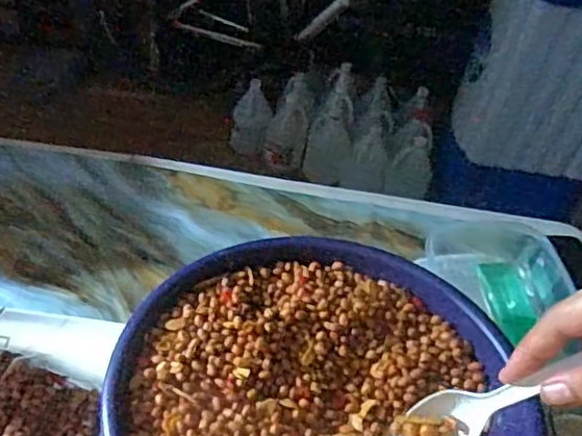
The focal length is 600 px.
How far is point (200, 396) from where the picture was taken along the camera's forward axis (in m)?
0.469

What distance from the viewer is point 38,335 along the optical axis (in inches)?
23.12

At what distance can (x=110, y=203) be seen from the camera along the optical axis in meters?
0.731

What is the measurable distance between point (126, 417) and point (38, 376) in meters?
0.126

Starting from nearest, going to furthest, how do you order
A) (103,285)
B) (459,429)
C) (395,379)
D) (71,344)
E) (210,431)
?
(459,429) < (210,431) < (395,379) < (71,344) < (103,285)

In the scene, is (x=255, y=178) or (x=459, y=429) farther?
(x=255, y=178)

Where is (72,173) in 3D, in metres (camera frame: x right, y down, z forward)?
(-0.281, -0.057, 0.753)

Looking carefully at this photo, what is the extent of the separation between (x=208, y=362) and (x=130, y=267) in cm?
22.9

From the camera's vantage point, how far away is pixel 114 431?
0.429 m

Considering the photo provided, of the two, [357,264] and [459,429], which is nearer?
[459,429]

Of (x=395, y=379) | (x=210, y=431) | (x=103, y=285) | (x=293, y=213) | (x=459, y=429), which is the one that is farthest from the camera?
(x=293, y=213)

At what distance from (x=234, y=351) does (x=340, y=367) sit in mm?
100

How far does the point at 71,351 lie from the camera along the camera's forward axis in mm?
580

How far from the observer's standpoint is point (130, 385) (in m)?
0.464

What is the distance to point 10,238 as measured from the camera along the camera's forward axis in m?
0.681

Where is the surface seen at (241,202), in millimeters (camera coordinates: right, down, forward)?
(-65, -18, 757)

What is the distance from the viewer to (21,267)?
0.657 meters

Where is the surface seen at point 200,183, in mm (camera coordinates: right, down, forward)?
(-119, -43, 772)

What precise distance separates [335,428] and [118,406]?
0.590 feet

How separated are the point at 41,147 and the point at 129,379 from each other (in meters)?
0.437

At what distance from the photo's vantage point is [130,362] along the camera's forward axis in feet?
1.557

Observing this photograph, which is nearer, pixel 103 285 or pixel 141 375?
pixel 141 375

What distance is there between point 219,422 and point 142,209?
35.4 cm
